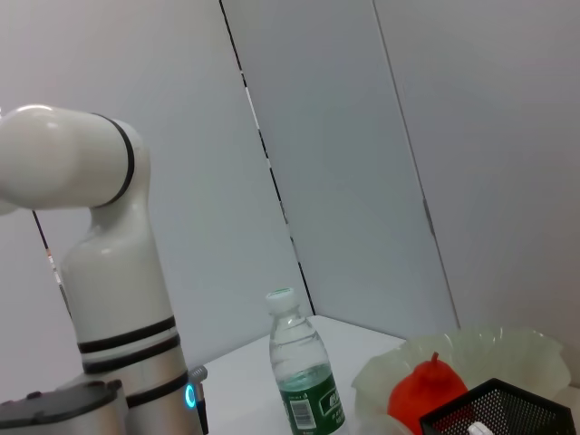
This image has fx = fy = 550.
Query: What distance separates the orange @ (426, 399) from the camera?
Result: Approx. 533 millimeters.
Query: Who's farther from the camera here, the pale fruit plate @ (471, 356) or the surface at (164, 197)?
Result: The surface at (164, 197).
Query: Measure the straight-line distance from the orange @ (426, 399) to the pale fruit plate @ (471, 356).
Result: Approx. 134 millimeters.
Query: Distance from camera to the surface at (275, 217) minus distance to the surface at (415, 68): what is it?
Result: Approx. 409 millimeters.
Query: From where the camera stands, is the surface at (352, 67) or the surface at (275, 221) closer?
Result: The surface at (352, 67).
